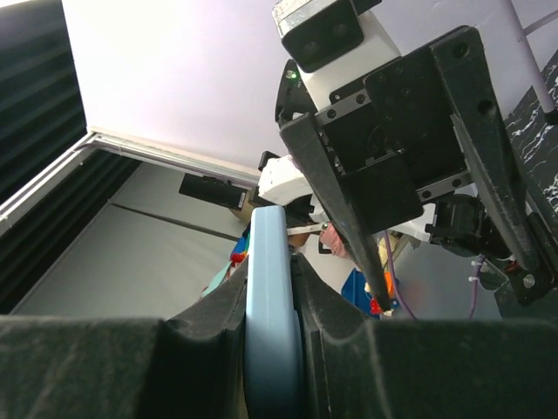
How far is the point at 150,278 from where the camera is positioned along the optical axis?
115.31 inches

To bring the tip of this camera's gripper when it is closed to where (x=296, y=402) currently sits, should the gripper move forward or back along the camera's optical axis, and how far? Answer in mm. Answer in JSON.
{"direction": "back", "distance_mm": 75}

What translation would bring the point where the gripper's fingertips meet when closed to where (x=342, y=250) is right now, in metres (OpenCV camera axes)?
(0.291, 0.152, 1.435)

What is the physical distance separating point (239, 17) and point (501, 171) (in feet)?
2.15

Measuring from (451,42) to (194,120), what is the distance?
2.491ft

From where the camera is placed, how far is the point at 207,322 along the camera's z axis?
0.07m

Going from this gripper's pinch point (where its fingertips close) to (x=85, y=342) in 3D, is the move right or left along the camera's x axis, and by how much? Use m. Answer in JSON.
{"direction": "left", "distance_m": 0.017}

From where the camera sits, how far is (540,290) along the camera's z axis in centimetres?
46.3

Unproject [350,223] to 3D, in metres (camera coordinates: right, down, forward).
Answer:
(0.040, 0.006, 0.192)

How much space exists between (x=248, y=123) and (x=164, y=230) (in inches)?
107.60

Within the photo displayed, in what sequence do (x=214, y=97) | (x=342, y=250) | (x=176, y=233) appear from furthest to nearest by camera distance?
1. (x=176, y=233)
2. (x=342, y=250)
3. (x=214, y=97)

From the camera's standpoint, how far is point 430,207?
0.51 metres

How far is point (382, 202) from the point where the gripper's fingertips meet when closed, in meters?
0.11

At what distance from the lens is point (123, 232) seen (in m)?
3.23

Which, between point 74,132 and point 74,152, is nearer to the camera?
point 74,152

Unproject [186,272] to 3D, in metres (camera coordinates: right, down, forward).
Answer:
(-0.824, 0.527, 3.015)

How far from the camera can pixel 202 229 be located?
11.109 ft

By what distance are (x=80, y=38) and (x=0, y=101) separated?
5.936 ft

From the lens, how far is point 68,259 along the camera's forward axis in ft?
9.68

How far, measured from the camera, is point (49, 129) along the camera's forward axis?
2.45m

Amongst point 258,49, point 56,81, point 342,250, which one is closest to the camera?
point 258,49

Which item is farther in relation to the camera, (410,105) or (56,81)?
(56,81)

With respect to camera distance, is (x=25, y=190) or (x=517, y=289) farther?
(x=25, y=190)

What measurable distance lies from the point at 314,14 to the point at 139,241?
130.27 inches

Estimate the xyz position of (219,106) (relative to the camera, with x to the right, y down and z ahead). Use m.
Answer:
(-0.144, -0.252, 0.814)

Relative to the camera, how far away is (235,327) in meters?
0.07

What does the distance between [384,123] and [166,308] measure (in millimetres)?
2854
